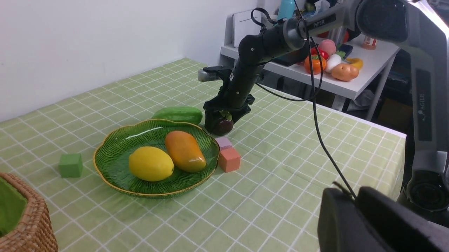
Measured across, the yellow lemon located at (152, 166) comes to 0.079 m.
